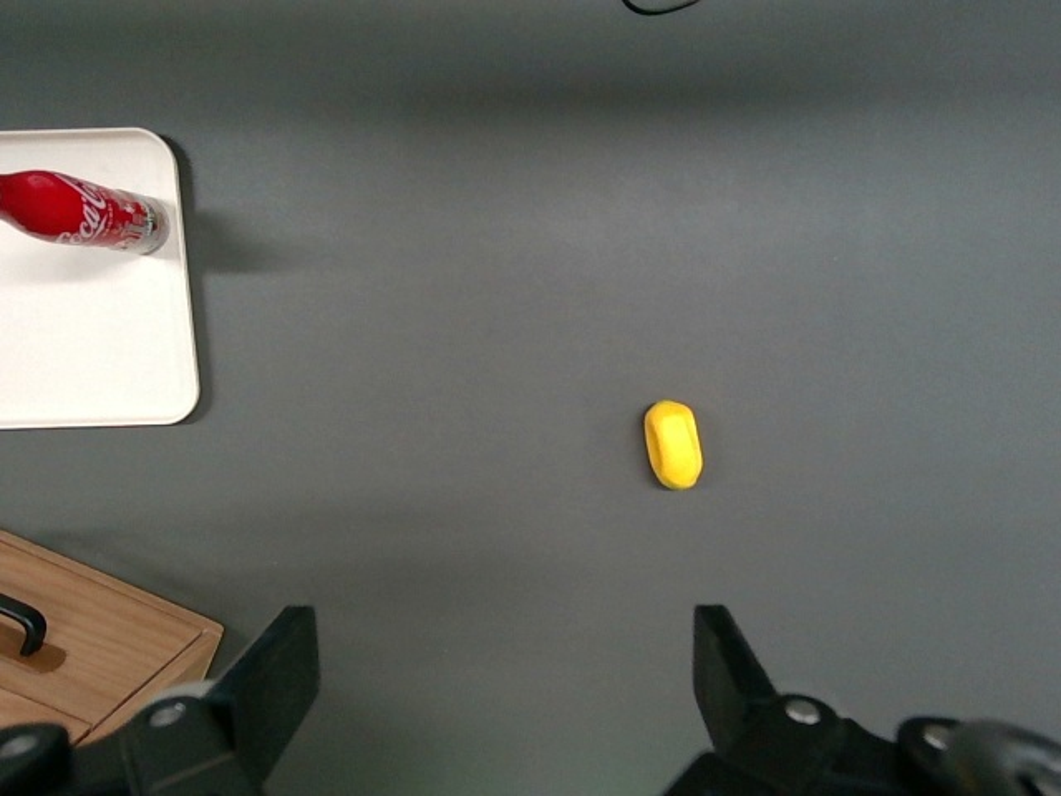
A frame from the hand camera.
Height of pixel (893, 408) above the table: 0.0 cm
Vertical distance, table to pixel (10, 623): 12.3 cm
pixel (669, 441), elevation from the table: 4.6 cm
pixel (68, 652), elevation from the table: 11.2 cm
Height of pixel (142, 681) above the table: 10.9 cm
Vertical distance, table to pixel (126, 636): 6.9 cm
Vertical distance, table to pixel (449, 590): 0.0 cm
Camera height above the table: 59.6 cm
